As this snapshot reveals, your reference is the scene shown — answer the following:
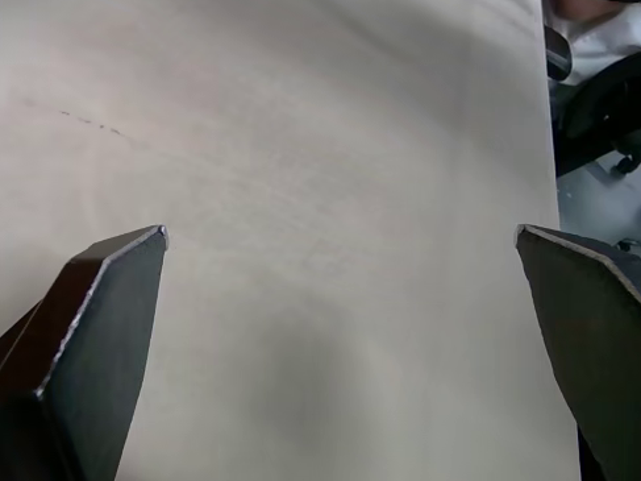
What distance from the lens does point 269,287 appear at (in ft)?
0.441

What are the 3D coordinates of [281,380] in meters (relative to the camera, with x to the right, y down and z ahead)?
(-0.009, 0.032, 0.121)

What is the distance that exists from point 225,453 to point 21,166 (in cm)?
8.3

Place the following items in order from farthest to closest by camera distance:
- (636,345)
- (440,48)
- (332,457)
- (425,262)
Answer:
(440,48) → (425,262) → (332,457) → (636,345)

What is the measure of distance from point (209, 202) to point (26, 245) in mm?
47

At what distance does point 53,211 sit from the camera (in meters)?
0.120

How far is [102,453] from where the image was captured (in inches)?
2.75

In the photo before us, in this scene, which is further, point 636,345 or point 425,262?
point 425,262

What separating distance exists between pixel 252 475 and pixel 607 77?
92.8 cm

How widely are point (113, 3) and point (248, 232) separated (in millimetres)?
92

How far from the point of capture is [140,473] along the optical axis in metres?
0.101

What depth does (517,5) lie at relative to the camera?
301 millimetres

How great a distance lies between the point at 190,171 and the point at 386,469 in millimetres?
91

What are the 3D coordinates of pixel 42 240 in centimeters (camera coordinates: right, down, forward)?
(-6.3, 0.0, 11.5)

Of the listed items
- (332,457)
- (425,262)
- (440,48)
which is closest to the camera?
(332,457)

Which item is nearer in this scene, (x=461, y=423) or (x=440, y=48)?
(x=461, y=423)

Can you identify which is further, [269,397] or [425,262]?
[425,262]

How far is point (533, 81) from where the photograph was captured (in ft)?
0.843

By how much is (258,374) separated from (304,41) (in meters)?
0.132

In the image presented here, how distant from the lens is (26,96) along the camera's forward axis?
0.133 metres

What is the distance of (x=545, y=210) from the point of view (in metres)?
0.200

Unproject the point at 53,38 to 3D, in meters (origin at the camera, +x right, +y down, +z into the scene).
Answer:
(-0.078, -0.059, 0.145)

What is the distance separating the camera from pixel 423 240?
16.6 centimetres
